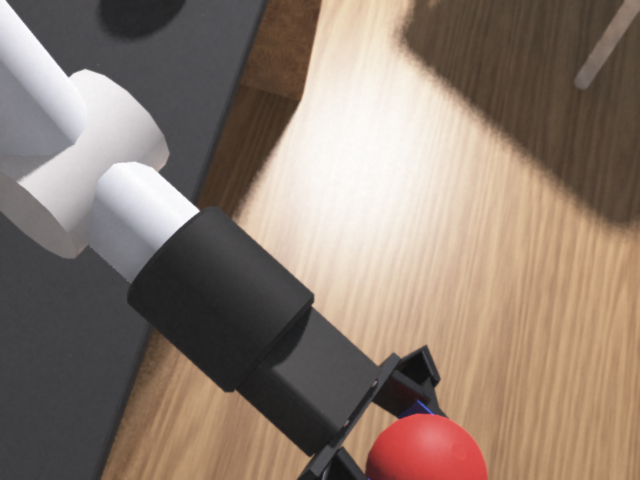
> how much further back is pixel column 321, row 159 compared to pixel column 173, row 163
34 in
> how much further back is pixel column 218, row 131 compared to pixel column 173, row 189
8 in
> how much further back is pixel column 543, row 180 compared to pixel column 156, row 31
34 in
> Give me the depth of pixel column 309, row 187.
60 in
